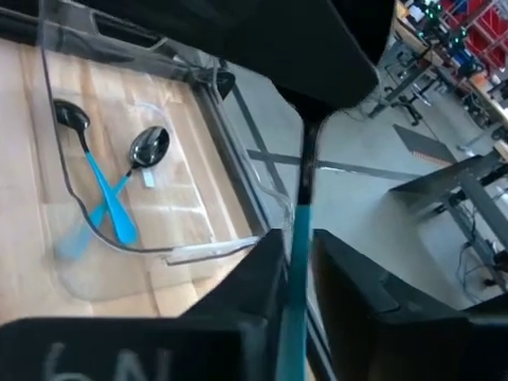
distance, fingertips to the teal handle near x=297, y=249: 14 mm.
